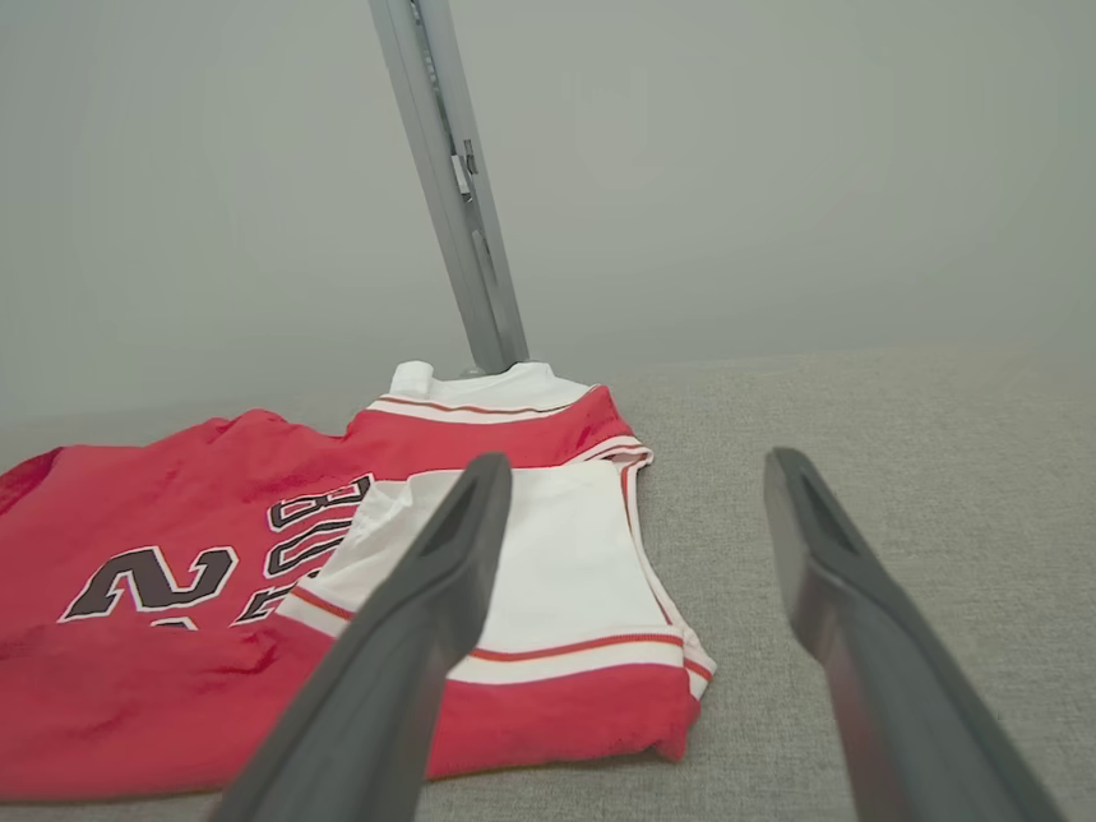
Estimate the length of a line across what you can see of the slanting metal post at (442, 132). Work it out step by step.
Physical size ~ 7.3 cm
Edges: (409, 141), (474, 125)
Size in pixels = sqrt((474 - 409)**2 + (141 - 125)**2) = 67 px
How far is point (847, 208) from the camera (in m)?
0.657
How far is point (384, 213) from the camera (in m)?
0.715
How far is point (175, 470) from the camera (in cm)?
37.2
